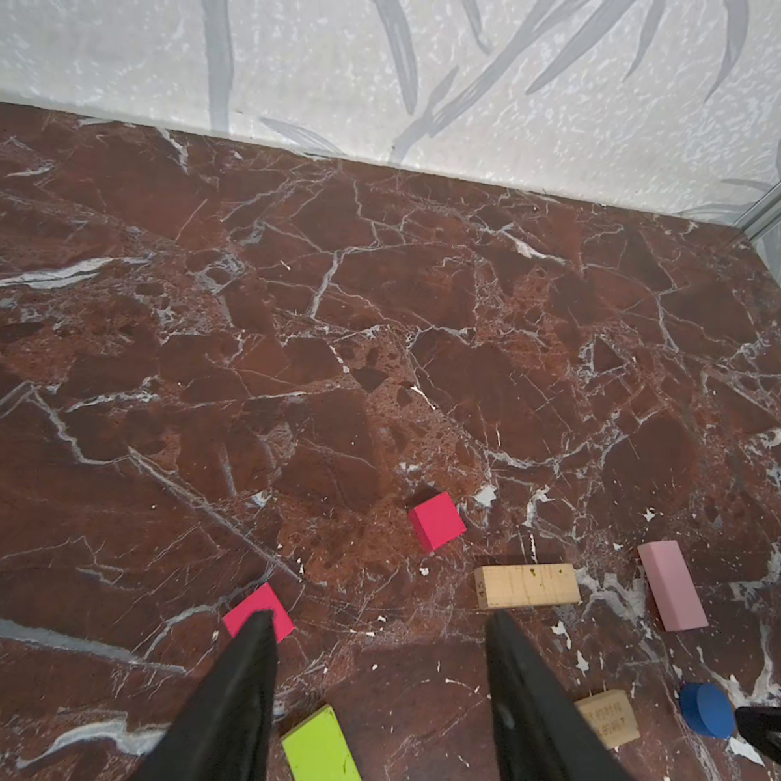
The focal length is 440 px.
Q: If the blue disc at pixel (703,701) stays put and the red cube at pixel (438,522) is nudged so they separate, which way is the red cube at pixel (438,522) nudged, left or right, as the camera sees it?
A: Left.
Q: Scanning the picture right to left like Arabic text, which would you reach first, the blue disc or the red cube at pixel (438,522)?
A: The blue disc.
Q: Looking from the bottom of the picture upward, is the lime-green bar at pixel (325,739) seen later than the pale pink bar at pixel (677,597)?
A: No.
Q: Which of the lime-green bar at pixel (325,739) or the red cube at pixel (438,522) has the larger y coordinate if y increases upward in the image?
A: The red cube.
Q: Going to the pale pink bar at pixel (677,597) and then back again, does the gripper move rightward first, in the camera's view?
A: Yes.
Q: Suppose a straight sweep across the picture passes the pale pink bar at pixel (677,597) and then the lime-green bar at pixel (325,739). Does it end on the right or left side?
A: Left.
